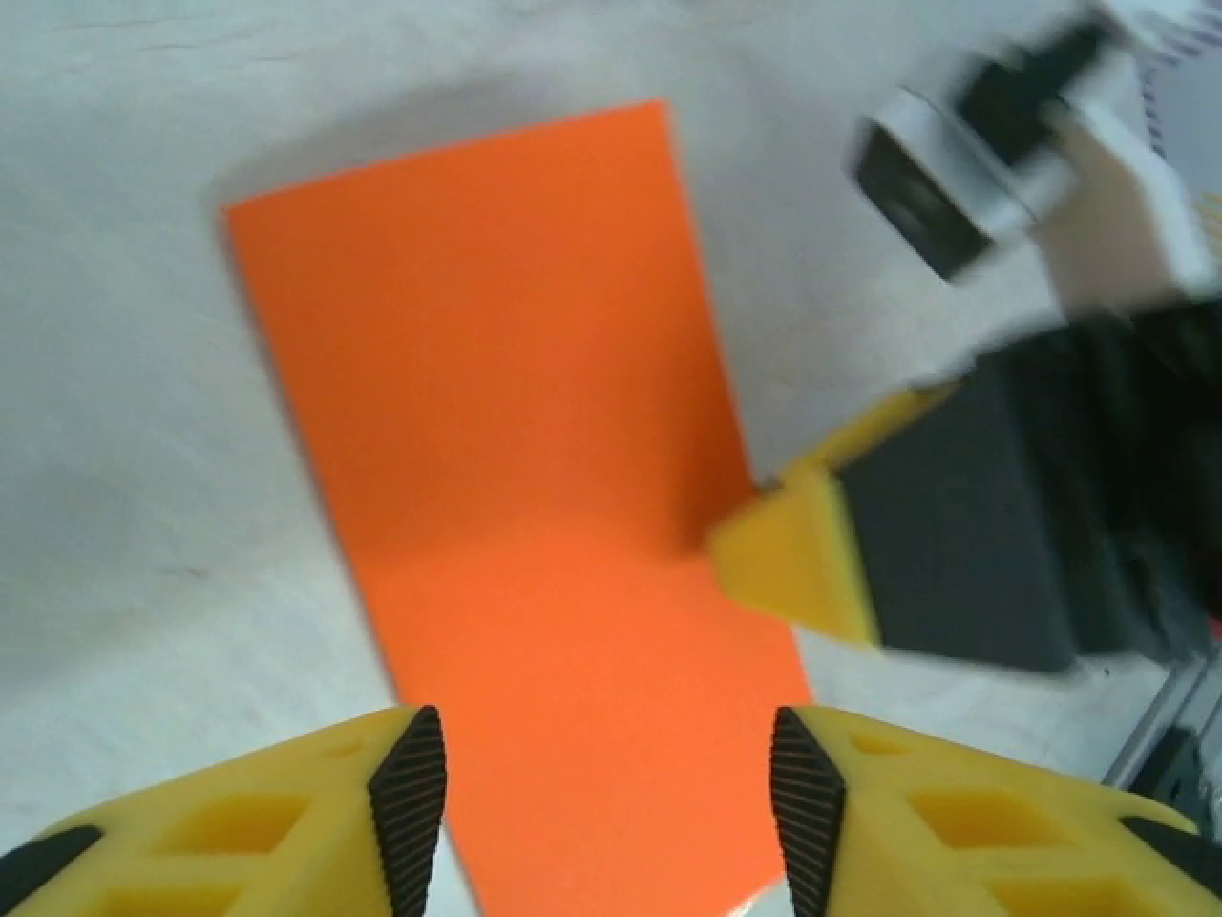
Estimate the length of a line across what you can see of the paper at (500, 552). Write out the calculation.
Physical size ~ 9.8 cm
Edge pixels: (357, 588), (751, 490)
Apparent size = sqrt((751 - 357)**2 + (588 - 490)**2) = 406 px
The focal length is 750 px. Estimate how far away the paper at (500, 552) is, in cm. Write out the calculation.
Depth = focal length * physical size / apparent size = 750 * 9.8 / 406 = 18.1 cm
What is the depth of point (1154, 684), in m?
0.411
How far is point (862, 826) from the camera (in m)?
0.067
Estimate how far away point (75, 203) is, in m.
0.131
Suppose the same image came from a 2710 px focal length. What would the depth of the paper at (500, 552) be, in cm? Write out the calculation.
Depth = focal length * physical size / apparent size = 2710 * 9.8 / 406 = 65.4 cm
